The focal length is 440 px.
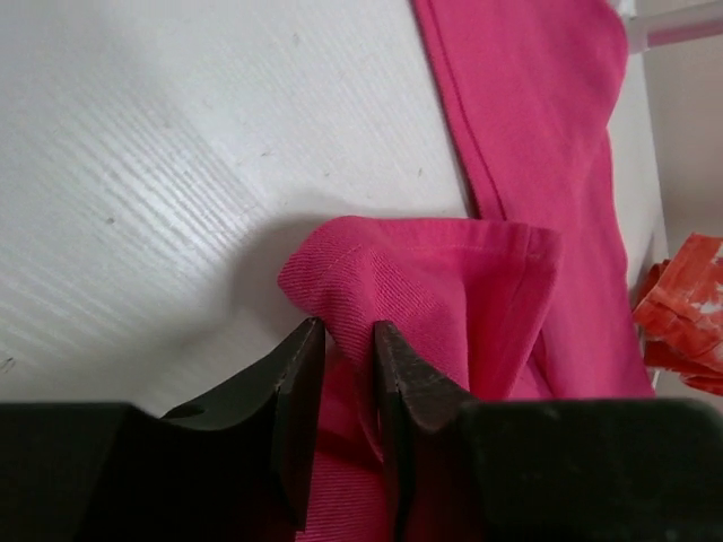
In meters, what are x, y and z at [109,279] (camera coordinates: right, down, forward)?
(-0.070, 0.001, 0.121)

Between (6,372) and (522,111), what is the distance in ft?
0.936

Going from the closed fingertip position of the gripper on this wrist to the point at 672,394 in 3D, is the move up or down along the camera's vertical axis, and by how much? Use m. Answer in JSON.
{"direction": "down", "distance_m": 0.185}

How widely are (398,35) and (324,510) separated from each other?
0.198 meters

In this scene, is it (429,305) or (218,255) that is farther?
(429,305)

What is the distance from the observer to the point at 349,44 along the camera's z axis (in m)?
0.179

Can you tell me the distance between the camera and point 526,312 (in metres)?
0.217

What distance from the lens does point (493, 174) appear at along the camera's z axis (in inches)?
10.01

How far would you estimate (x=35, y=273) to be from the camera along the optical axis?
0.354 feet

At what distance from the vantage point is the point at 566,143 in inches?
12.13

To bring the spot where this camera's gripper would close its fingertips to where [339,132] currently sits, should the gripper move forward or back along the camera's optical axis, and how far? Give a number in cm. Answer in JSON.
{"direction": "forward", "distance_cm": 2.9}

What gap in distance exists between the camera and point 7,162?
10.2 centimetres

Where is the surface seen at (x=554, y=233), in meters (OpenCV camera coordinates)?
(0.094, -0.022, 0.218)

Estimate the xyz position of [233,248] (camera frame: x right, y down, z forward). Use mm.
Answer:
(-44, -10, 148)

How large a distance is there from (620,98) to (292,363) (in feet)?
1.715

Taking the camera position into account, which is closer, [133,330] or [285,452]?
[285,452]

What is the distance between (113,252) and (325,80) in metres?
0.102

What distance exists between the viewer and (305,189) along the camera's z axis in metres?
0.169

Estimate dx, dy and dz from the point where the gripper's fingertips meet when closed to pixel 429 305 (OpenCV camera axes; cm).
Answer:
(3.0, -0.6, 1.7)

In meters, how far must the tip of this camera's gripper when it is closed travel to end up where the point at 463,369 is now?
0.057

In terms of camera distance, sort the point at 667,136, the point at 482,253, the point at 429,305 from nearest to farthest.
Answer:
the point at 429,305 → the point at 482,253 → the point at 667,136

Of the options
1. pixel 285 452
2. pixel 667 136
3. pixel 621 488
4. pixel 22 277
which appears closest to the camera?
pixel 621 488

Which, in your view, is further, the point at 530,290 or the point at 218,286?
the point at 530,290

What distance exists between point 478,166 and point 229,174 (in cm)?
15.3

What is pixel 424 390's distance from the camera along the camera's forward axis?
0.084 m

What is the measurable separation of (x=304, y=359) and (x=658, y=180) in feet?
2.385

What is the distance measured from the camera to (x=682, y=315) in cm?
53.2
